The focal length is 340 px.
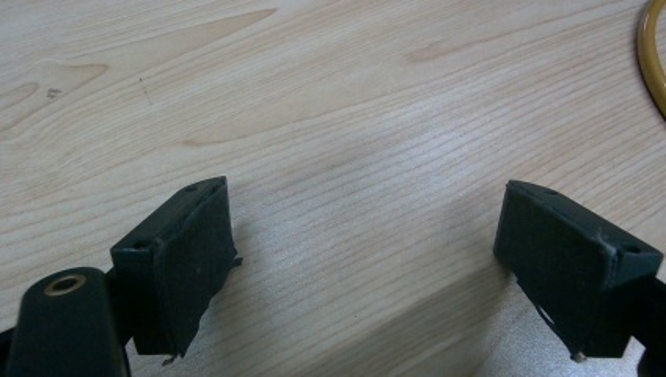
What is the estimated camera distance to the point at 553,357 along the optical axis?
0.371 ft

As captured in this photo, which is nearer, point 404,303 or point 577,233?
point 577,233

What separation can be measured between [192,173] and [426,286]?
0.314 ft

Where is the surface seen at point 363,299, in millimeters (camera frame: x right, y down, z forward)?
(11, 38, 116)

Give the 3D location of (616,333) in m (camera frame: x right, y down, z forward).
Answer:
(0.061, 0.031, 0.072)

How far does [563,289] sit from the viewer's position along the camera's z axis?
80 millimetres

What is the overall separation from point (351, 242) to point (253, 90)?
78mm

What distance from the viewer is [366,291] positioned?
0.117 m

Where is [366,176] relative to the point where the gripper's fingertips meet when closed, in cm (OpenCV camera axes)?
(0.3, -1.1, 2.1)

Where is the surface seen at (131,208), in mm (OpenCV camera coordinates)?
(-73, 7, 123)

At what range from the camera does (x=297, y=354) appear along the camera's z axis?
10.9cm

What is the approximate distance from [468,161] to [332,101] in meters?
0.062

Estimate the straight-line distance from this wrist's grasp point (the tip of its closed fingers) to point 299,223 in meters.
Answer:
0.027

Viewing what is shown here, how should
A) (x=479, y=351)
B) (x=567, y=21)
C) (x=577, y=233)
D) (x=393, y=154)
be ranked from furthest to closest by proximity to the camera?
(x=567, y=21) → (x=393, y=154) → (x=479, y=351) → (x=577, y=233)

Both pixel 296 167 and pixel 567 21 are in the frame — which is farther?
pixel 567 21

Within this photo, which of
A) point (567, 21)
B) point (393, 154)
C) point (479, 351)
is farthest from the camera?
point (567, 21)

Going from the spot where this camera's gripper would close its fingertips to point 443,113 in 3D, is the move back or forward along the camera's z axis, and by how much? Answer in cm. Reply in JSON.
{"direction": "forward", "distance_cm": 3.3}

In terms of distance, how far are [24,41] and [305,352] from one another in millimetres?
186

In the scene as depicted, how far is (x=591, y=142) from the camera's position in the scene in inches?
5.67

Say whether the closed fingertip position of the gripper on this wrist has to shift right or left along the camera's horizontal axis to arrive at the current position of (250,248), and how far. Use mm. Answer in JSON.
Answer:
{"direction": "left", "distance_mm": 39}

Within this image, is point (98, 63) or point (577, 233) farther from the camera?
point (98, 63)

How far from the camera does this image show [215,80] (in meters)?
0.148

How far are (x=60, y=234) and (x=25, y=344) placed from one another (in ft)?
0.288

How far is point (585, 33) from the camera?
0.169 metres

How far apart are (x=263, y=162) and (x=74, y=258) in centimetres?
7.3

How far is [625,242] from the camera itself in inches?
2.68

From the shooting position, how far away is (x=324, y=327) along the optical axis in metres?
0.112
